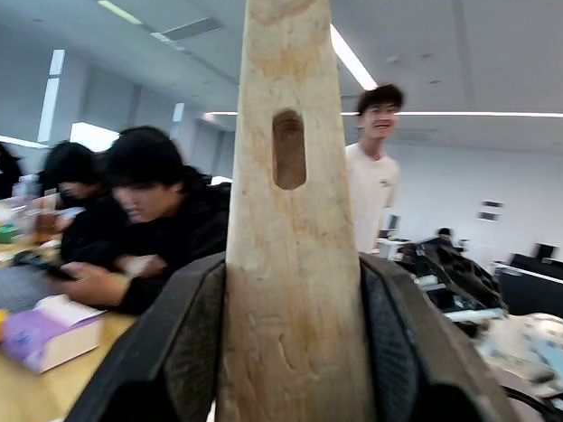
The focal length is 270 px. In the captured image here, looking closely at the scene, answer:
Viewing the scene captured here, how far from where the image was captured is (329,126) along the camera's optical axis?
9.2 cm

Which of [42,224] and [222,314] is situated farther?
[42,224]

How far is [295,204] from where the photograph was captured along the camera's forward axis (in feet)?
0.28

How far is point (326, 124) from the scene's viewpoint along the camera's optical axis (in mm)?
93

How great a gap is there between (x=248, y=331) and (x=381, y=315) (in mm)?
36

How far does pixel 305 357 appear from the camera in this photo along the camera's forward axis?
69 millimetres

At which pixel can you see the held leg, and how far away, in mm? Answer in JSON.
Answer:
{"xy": [292, 203], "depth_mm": 85}

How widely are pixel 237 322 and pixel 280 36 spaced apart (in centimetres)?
10.0

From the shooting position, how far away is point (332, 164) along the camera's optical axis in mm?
88

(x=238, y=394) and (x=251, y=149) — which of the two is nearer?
(x=238, y=394)

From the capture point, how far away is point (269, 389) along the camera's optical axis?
0.220ft

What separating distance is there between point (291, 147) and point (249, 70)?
0.103 feet

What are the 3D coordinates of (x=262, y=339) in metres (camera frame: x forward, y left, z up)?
(0.072, 0.005, -0.035)

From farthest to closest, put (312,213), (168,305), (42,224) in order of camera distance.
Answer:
(42,224)
(312,213)
(168,305)

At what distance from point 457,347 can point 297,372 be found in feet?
0.12

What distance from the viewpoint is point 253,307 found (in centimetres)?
7.5

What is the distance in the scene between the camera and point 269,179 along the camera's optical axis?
3.48 inches

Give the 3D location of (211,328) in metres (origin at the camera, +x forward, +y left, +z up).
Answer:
(0.070, 0.019, -0.031)
